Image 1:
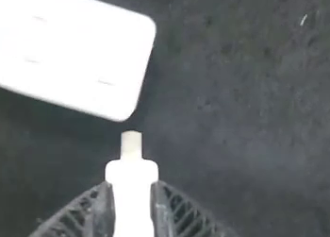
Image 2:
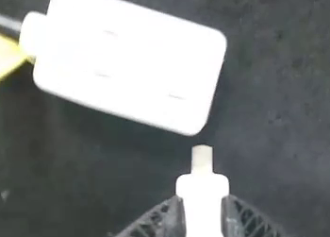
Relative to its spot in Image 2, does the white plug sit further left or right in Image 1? Left
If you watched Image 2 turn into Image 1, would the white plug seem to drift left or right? Left
